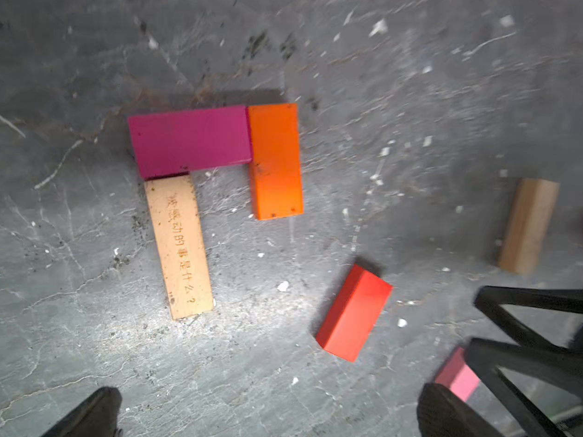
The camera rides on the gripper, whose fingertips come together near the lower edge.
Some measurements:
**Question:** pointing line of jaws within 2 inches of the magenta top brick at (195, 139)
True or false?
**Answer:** false

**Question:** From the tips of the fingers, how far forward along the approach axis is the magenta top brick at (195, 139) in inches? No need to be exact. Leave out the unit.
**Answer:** 4

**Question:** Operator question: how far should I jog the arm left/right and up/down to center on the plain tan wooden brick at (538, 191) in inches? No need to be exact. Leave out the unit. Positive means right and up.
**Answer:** [+9, +0]

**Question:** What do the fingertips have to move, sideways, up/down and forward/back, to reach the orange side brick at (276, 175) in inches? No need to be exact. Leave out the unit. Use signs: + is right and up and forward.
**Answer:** [+0, +1, +4]

